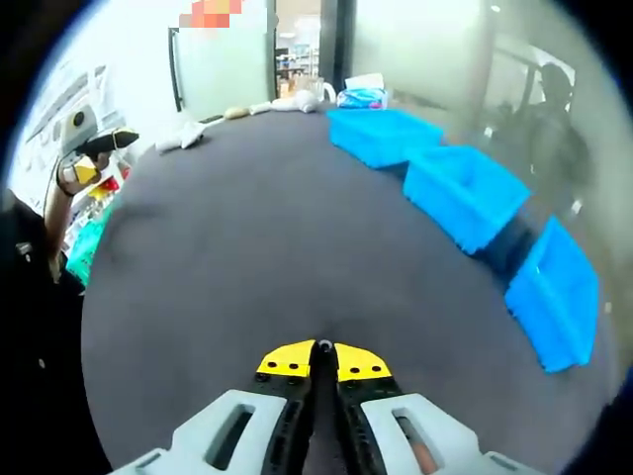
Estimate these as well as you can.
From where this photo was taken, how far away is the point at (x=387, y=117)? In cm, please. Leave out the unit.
33

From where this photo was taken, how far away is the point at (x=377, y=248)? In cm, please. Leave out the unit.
17

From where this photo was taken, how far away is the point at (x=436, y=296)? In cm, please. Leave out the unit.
14

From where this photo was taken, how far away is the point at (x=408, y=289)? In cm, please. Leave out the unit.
15

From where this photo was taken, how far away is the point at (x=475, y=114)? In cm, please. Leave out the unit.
30

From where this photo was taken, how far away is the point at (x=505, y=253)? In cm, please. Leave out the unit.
17

